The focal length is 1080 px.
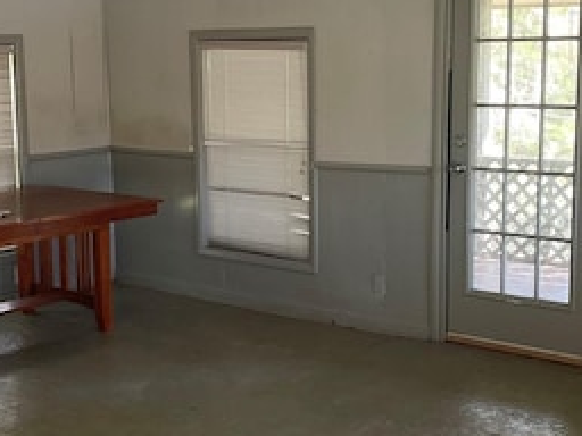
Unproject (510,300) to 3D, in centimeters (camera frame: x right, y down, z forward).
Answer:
(113, 43, 563)

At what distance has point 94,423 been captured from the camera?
4633 millimetres

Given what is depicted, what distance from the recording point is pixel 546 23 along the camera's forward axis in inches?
209

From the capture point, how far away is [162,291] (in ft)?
23.5

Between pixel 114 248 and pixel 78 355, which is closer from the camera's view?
pixel 78 355

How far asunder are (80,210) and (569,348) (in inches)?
104

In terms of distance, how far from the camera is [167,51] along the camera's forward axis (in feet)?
22.7

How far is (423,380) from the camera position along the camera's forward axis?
5246mm

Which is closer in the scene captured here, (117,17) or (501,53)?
(501,53)

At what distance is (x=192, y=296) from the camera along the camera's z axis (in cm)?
700

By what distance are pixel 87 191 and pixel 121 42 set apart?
44.6 inches

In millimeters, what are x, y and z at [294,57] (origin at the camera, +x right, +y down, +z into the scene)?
(16, -926, 6297)

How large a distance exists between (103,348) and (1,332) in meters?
0.72

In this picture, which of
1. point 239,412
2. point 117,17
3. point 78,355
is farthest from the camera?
point 117,17

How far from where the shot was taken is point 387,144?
593 cm

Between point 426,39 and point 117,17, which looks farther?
point 117,17

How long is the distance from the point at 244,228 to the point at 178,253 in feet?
1.85

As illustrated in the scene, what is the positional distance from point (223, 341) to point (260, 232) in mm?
972

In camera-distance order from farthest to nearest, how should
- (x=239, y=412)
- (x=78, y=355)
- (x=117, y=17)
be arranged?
(x=117, y=17) → (x=78, y=355) → (x=239, y=412)

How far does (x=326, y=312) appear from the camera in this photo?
636 cm

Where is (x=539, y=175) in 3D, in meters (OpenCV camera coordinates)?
(1.23, -0.21, 5.44)

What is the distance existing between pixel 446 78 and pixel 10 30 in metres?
2.75

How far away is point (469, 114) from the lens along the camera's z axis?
5.63m
